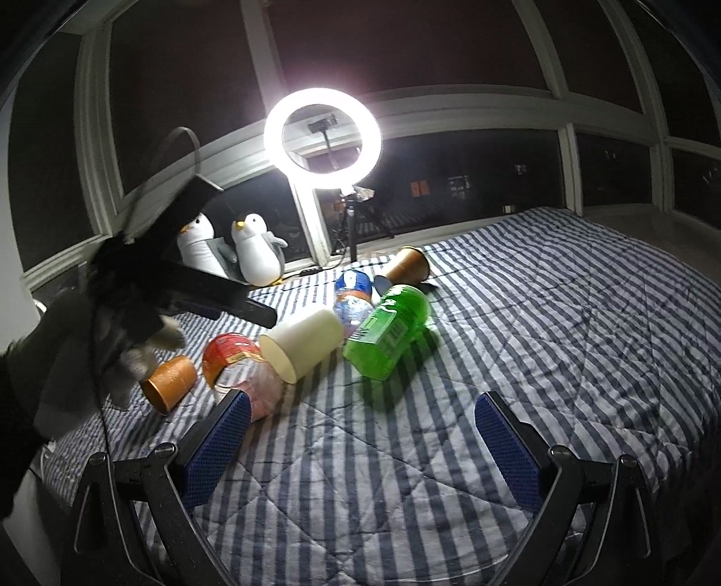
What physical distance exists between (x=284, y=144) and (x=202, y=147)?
0.258 m

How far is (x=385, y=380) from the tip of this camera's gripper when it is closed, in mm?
187

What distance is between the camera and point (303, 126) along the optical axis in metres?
0.585

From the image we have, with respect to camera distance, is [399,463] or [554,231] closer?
[399,463]

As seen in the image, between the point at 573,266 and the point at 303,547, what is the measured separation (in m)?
0.562

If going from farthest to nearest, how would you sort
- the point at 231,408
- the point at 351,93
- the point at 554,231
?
1. the point at 351,93
2. the point at 554,231
3. the point at 231,408

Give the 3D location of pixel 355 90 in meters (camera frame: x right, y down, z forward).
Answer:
(-0.017, -0.612, 0.586)

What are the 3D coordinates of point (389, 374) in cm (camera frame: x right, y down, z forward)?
(3.1, 6.9, 30.5)

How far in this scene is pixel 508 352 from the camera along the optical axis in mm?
292

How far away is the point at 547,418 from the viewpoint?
0.653 ft

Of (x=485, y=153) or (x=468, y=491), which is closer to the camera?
(x=468, y=491)

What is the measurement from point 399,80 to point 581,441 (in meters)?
0.867

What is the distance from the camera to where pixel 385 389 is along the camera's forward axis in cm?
29.9

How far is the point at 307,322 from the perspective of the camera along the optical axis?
13.64 inches

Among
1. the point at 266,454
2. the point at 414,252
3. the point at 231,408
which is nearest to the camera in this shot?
the point at 231,408

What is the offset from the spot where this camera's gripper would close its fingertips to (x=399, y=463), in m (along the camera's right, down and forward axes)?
(0.031, 0.094, 0.084)

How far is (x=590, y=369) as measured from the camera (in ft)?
0.729

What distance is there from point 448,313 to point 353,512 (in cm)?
29.9

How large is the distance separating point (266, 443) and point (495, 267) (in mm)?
482

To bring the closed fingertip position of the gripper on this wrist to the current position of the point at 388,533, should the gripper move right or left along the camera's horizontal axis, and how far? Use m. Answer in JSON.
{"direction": "right", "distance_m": 0.019}

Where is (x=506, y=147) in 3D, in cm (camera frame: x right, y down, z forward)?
(45.6, -51.9, 67.2)

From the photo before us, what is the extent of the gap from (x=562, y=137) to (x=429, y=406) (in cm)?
100.4

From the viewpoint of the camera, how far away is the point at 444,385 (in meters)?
0.278

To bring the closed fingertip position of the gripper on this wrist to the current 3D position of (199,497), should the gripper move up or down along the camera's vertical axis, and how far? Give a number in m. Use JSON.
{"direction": "down", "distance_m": 0.024}

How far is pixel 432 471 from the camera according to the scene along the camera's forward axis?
0.647 feet

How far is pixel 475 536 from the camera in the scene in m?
0.137

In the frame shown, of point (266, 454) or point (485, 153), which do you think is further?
point (485, 153)
